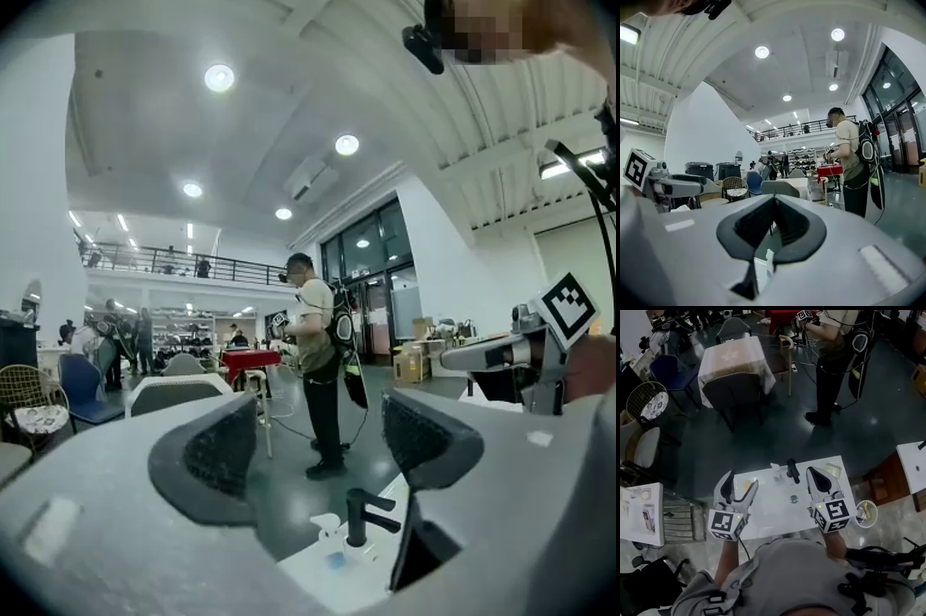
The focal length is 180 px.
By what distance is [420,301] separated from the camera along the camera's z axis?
3.382 meters

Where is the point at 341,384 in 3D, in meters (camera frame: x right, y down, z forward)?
(0.624, 1.476, 3.306)

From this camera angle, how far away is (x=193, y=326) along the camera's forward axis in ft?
16.448

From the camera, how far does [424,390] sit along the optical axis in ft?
7.752

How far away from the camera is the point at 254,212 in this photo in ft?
20.819

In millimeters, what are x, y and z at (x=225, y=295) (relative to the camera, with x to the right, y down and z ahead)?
(-2668, -398, 5611)

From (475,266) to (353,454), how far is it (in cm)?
353.6

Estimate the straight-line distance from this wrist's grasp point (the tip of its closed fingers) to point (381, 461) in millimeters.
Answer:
1561

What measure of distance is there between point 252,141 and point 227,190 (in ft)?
6.708

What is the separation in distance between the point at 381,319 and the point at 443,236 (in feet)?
8.135

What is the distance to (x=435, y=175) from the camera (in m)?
1.233

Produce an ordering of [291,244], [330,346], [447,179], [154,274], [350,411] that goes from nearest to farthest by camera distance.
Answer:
[330,346] < [447,179] < [350,411] < [154,274] < [291,244]

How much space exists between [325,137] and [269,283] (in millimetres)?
4981

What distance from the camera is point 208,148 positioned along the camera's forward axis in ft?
11.719

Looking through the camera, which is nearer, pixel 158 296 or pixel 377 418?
pixel 377 418

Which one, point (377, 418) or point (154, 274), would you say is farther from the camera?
point (154, 274)

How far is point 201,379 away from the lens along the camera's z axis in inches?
51.13

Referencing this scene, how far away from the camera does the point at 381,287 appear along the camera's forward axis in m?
4.567

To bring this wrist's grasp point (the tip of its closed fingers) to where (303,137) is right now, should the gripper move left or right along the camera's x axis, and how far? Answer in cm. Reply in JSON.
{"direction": "left", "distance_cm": 18.1}

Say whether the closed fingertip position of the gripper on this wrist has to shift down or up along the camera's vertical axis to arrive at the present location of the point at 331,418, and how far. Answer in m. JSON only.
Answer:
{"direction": "down", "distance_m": 0.680}

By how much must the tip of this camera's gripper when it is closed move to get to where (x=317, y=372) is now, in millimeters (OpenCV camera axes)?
(48, 356, 993)

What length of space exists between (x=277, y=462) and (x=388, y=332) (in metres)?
3.964

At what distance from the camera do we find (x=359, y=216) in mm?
5019

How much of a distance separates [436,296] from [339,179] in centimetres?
439.7

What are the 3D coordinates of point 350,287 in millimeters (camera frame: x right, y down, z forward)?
(1310, -648, 5434)

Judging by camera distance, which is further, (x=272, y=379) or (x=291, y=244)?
(x=291, y=244)

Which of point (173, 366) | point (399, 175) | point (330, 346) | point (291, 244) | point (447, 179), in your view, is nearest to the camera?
point (330, 346)
